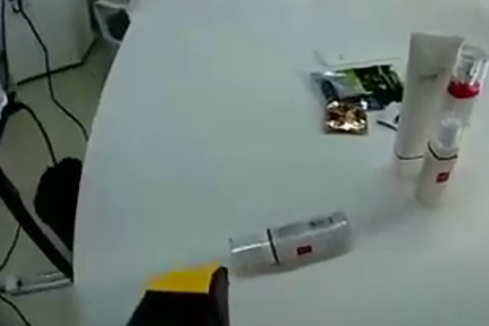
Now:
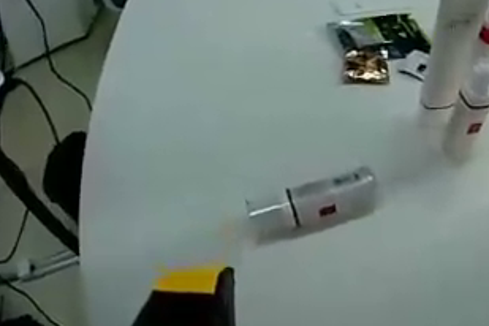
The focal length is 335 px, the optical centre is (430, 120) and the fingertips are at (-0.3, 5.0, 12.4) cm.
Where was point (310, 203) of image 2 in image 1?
[288, 243]
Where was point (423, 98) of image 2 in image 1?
[396, 149]
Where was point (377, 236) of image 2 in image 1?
[353, 274]
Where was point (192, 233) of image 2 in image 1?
[179, 263]
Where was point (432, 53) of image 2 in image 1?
[404, 106]
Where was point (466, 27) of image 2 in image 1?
[434, 82]
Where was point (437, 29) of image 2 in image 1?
[408, 84]
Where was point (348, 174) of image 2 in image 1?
[323, 218]
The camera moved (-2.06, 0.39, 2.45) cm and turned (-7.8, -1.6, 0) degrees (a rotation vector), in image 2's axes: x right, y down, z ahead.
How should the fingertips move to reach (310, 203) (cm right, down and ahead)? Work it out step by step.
Match in image 1: (288, 243)
Lens distortion: too large to triangulate
Estimated depth ≈ 27.0 cm
Right of the camera ≈ -10.4 cm
Down from the camera ≈ 7.1 cm
From the fingertips = (right, down, depth) − fingertips = (-10.4, 7.1, 27.0) − (-0.3, 5.0, 12.4) = (-10.1, 2.1, 14.6) cm
If I closed now, would that point be between the fingertips? no
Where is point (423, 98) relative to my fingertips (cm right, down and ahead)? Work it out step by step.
Match in image 1: (396, 149)
Lens distortion: small
Without the rotation = (396, 149) rotated by (7.8, 1.6, 0) degrees = (406, 103)
Parallax in x = 406 − 423 = -17 px
Pixels from centre = 406 − 430 = -24 px
Depth = (focal length × move right − pixels from centre × move ahead) / parallax = (335 × (-2.06) − (-24) × 2.45) / (-17) = (-690.1 − (-58.8)) / (-17) = -631.3 / (-17) = 37.1 cm
Right of the camera = (x − centre x) × depth / focal length = (423 − 430) × 37.1 / 335 = -0.8 cm
Down from the camera = (y − centre y) × depth / focal length = (98 − 120) × 37.1 / 335 = -2.4 cm
From the fingertips = (right, down, depth) − fingertips = (-0.8, -2.4, 37.1) − (-0.3, 5.0, 12.4) = (-0.5, -7.4, 24.7) cm
If I closed now, would that point be between the fingertips? no
